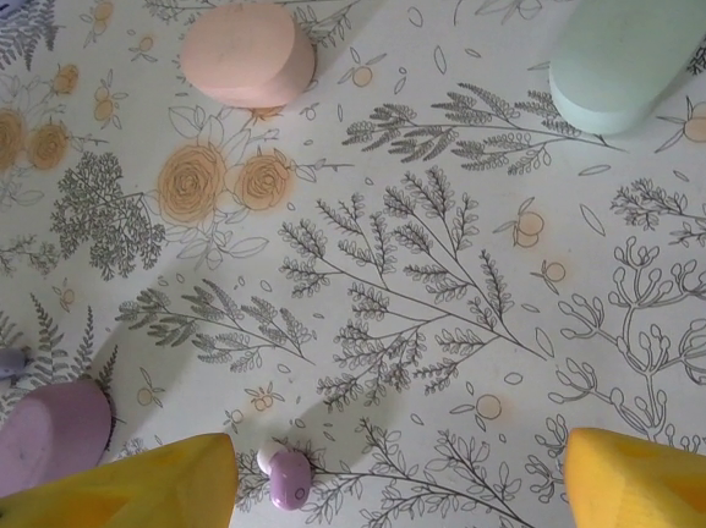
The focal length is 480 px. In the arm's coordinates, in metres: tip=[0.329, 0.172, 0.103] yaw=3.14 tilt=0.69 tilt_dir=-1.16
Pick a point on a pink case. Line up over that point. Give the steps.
Pink case: pixel (241, 55)
Spot straight below the gripper: (475, 411)
Gap right in the picture ≈ -0.085 m
Gap up in the picture ≈ 0.147 m
Picture right, in the arm's axes = (cos(yaw), sin(yaw)) = (cos(3.14), sin(3.14)) = (-1.000, 0.002)
Picture up, in the arm's axes = (-sin(yaw), cos(yaw)) = (-0.002, -1.000)
Move = gap right · picture right + gap up · picture up = -0.085 · (-1.000, 0.002) + 0.147 · (-0.002, -1.000) = (0.085, -0.147) m
New position = tip + move = (0.329, 0.172) + (0.085, -0.147) = (0.414, 0.025) m
Length of the move = √(0.085² + (-0.147)²) = 0.170 m
Lined up before the move (within 0.02 m)? 0.170 ≥ 0.02, so no
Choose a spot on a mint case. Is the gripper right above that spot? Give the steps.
Mint case: pixel (630, 49)
Spot straight below the gripper: (475, 411)
Gap right in the picture ≈ 0.061 m
Gap up in the picture ≈ 0.115 m
Picture right, in the arm's axes = (cos(yaw), sin(yaw)) = (cos(3.14), sin(3.14)) = (-1.000, 0.002)
Picture up, in the arm's axes = (-sin(yaw), cos(yaw)) = (-0.002, -1.000)
Move = gap right · picture right + gap up · picture up = 0.061 · (-1.000, 0.002) + 0.115 · (-0.002, -1.000) = (-0.061, -0.115) m
New position = tip + move = (0.329, 0.172) + (-0.061, -0.115) = (0.268, 0.057) m
Length of the move = √((-0.061)² + (-0.115)²) = 0.130 m
Lined up (within 0.02 m)? 0.130 ≥ 0.02, so no
